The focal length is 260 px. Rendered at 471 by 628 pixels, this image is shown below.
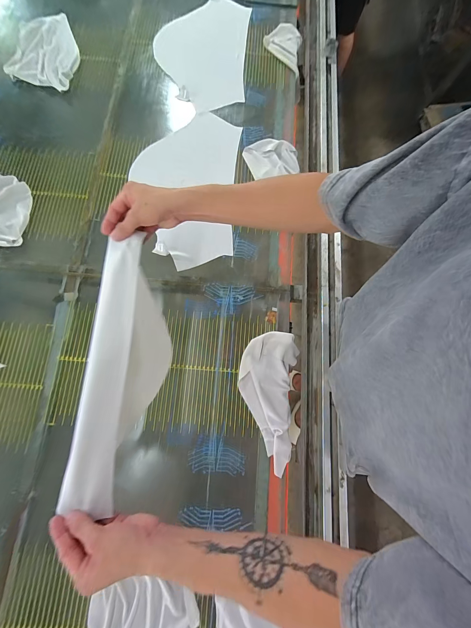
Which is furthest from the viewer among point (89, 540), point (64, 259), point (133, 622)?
point (64, 259)

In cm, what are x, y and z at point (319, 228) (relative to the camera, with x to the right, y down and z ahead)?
(13.1, -13.2, 40.5)

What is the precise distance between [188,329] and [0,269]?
1.638 ft

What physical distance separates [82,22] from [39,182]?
589 mm

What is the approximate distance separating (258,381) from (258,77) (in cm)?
94.3

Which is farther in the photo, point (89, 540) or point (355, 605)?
point (89, 540)

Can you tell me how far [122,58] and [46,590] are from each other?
137.1cm

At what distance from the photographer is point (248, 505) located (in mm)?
553

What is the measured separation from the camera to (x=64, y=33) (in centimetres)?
81.6

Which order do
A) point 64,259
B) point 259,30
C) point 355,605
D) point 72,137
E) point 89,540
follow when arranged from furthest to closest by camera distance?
point 259,30 → point 72,137 → point 64,259 → point 89,540 → point 355,605

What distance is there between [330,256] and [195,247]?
35.8 cm

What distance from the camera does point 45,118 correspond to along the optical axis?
76.4cm

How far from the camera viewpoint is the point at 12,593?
51.6cm

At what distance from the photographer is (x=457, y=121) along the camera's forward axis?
232mm

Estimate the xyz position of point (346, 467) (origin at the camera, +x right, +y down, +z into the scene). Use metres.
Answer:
(0.232, 0.319, 0.544)

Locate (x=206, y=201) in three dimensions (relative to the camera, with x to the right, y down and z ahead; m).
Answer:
(-0.044, -0.170, 0.395)

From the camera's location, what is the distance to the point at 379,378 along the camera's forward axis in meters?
0.343

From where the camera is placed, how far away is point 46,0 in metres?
0.862

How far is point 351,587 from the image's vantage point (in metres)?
0.280

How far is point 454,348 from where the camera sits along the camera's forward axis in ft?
0.771

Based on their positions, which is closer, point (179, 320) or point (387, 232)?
point (387, 232)

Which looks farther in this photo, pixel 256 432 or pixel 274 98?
pixel 274 98

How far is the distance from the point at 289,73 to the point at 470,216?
35.93 inches
